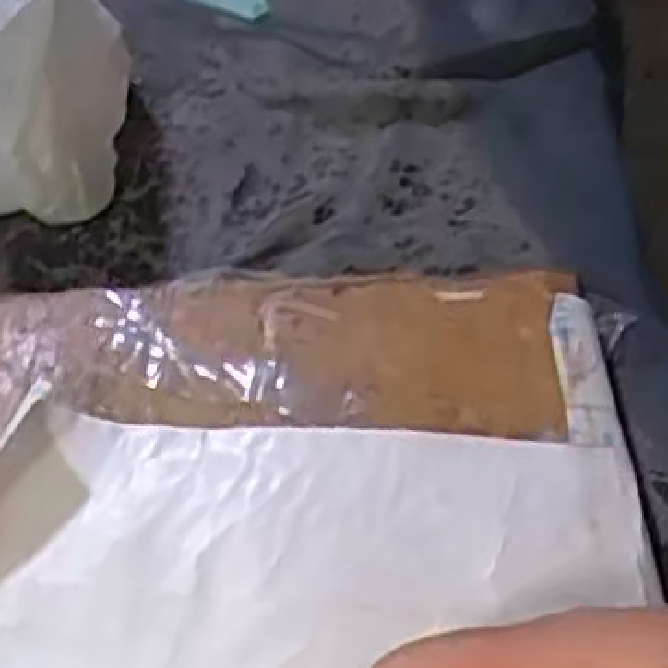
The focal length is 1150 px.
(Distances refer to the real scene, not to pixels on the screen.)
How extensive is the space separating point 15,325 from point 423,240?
0.555 feet

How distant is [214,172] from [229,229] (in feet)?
0.14

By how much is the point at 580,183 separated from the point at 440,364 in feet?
0.42

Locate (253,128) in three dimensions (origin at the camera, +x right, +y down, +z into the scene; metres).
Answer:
(-0.038, -0.097, 0.544)

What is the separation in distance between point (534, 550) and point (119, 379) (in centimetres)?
16.4

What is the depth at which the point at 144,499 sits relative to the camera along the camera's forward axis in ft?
1.26

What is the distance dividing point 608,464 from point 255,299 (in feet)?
0.49

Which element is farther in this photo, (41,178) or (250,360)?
(41,178)

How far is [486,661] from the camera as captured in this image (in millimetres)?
259

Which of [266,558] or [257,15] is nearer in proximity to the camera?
[266,558]

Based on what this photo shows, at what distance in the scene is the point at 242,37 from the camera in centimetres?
59.8

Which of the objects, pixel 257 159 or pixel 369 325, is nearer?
pixel 369 325

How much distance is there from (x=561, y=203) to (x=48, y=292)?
0.22 metres

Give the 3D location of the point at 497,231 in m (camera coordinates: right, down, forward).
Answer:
(0.067, -0.042, 0.479)

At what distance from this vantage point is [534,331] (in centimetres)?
42.3

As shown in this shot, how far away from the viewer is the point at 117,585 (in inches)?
14.17

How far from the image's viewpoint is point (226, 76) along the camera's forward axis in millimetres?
572

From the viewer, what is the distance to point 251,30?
0.60m

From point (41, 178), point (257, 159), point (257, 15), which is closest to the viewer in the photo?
point (41, 178)

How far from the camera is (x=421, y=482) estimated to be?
14.99 inches

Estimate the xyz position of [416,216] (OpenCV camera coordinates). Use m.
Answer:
(0.035, -0.050, 0.495)

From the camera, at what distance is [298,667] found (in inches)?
13.34

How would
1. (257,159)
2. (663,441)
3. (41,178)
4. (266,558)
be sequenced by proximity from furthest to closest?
(257,159) → (41,178) → (663,441) → (266,558)
